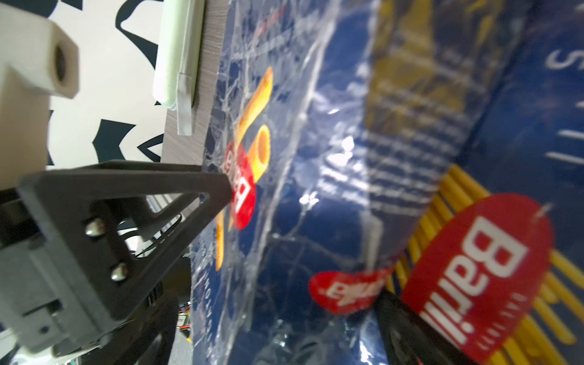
Input: What's the camera depth reading for the point at (264, 70)?
1) 5.4 inches
2) 2.6 inches
3) 3.7 inches
Output: 3) 3.7 inches
Input: the depth at the point at (463, 207)?
1) 0.4 inches
2) 3.0 inches
3) 1.5 inches
4) 0.8 inches
Output: 2) 3.0 inches
Input: How far does the camera sit from the point at (255, 99)?
1) 20.4 inches
2) 11.8 inches
3) 4.0 inches
4) 6.9 inches
Output: 3) 4.0 inches
Input: Could you estimate how far the point at (124, 20) is from the camera?
1) 26.8 inches
2) 15.0 inches
Output: 2) 15.0 inches
Input: Any idea how far the point at (463, 207) is from the point at (101, 168)?
1) 5.3 inches
2) 8.5 inches
Output: 2) 8.5 inches
Input: How far away does the point at (101, 168) sit from the point where this was shot?
1) 12.6 inches
2) 8.7 inches
3) 6.0 inches
4) 4.1 inches
Output: 3) 6.0 inches
